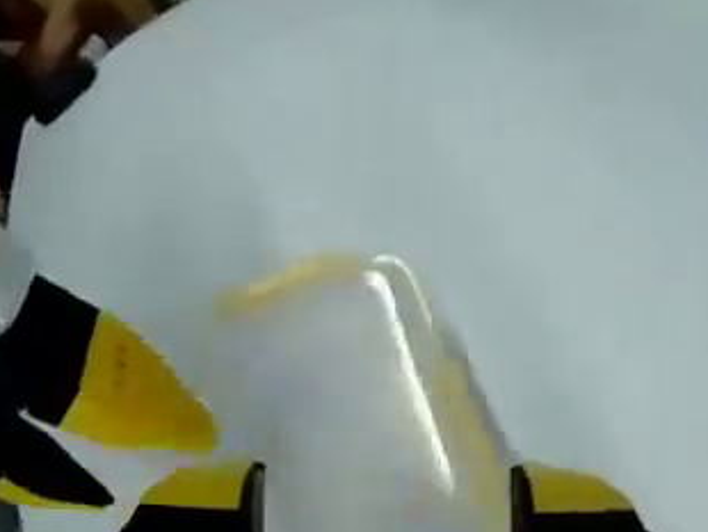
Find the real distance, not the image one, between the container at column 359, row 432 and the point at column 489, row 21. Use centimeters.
Estimated: 30.8 centimeters.
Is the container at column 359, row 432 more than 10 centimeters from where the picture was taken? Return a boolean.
True
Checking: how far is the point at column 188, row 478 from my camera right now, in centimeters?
Close to 9.6 centimeters.
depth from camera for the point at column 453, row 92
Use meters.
I'd estimate 0.312 meters.
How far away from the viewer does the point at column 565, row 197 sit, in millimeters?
Somewhere near 256 millimeters.
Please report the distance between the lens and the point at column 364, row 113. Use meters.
It's roughly 0.326 meters from the lens.
